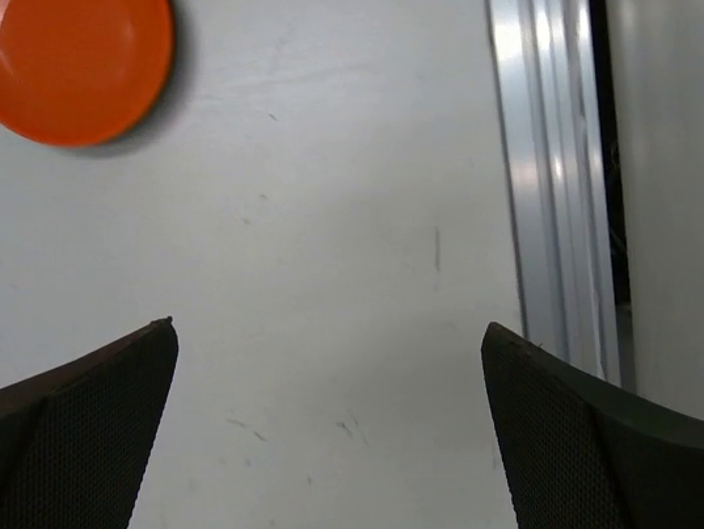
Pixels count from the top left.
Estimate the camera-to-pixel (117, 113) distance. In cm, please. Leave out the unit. 36.0
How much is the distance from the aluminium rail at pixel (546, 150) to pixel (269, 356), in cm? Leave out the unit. 25.8
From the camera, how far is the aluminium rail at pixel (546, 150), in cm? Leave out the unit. 37.3
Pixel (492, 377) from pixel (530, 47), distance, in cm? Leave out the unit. 29.8
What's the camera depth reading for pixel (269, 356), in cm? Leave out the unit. 39.9
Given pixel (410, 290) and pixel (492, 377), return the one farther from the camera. pixel (410, 290)
